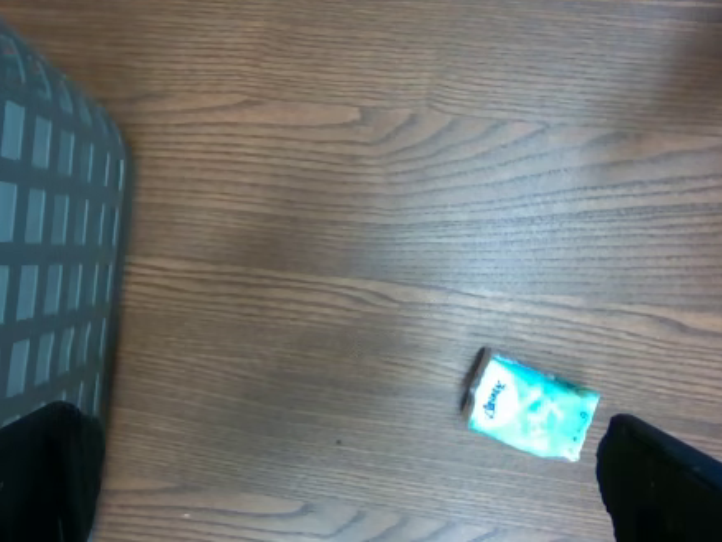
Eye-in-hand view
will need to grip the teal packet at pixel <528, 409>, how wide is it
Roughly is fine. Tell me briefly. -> My estimate is 49 millimeters.
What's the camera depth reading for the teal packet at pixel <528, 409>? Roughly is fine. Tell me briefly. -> Roughly 343 millimeters.
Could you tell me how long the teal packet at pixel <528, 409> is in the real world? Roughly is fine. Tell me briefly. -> About 77 millimeters.
